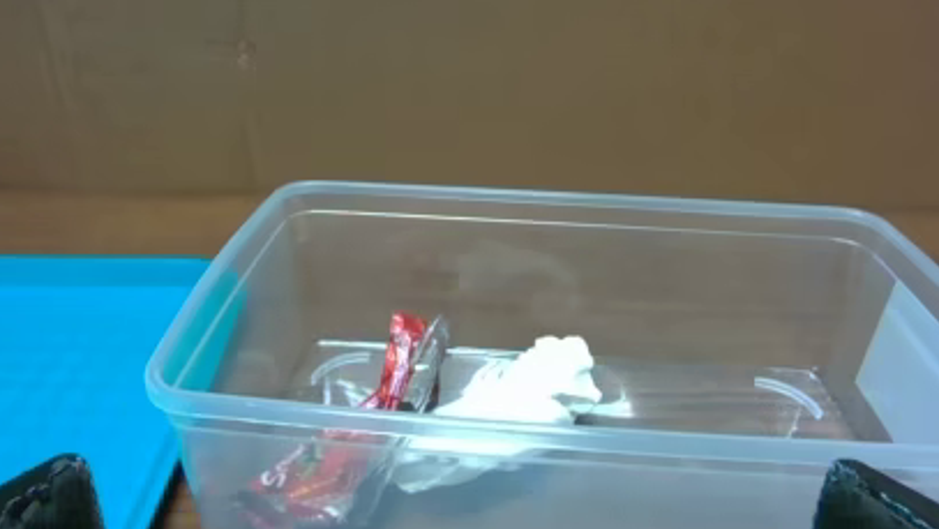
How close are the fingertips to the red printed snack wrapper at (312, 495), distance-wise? 7.6 in
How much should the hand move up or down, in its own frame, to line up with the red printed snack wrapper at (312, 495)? down by 5.2 in
